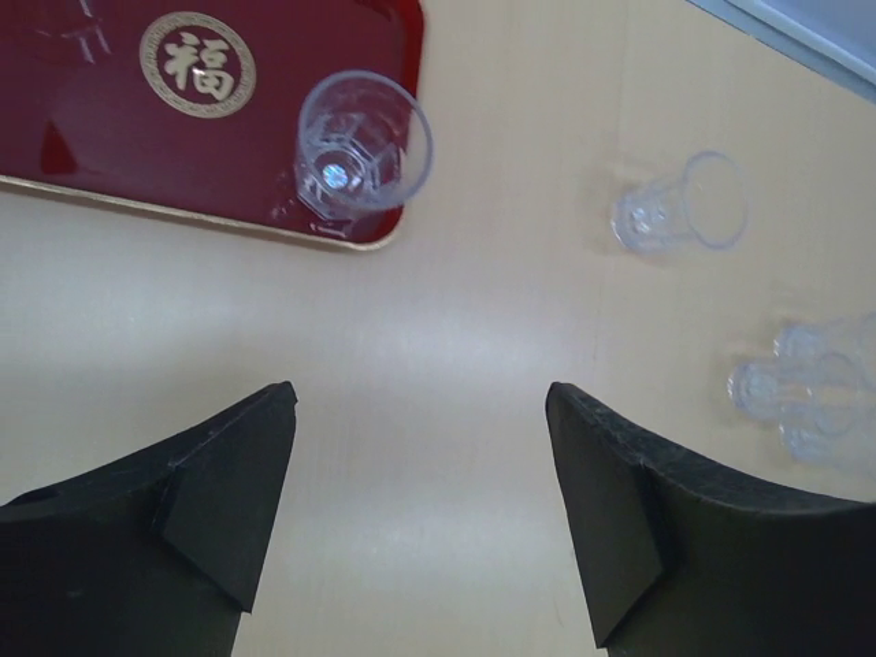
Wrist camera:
Q: Tell me: right or left, which direction moves the gripper away from the gold emblem located at (199, 65)?
A: right
Q: Would you say the red tray located at (114, 117) sits to the left of the gripper?
A: yes
Q: Would advancing the gripper 9.1 centimeters along its pointing direction carry the fingertips beyond the point level with the red tray located at (114, 117)?
A: no
